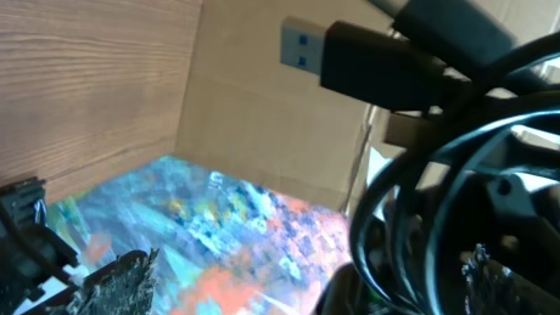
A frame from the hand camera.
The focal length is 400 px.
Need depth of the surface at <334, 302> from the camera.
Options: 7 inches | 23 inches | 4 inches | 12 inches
12 inches
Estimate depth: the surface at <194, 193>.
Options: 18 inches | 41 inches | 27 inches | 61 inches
41 inches
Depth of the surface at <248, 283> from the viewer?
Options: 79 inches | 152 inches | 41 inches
41 inches
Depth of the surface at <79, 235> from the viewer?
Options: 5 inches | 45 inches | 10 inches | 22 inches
45 inches
